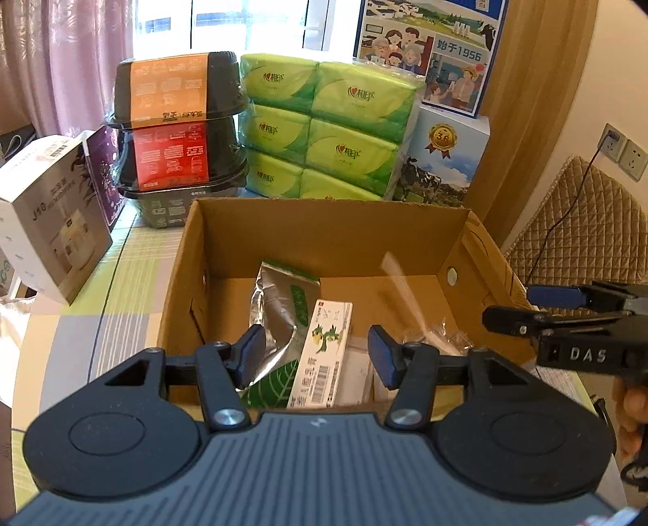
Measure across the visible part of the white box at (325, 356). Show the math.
Actual size ≈ 3.9 cm
Edges: (302, 351), (342, 360)
Apparent size = √((342 − 302)² + (360 − 351)²) = 41 px
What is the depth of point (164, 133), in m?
0.33
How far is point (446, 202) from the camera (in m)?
0.50
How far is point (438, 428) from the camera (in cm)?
5.4
